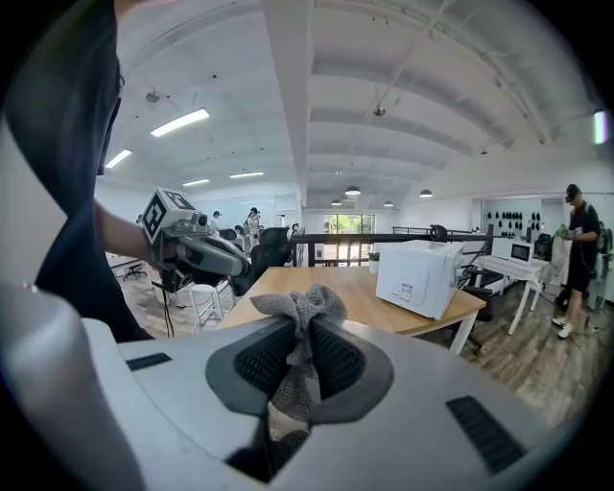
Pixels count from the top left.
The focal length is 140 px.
[INFO] the surface at (272,264) depth estimate: 1.31 m
[INFO] grey cloth position in the image: (305,310)
[INFO] camera depth of the surface at (305,282): 0.89 m
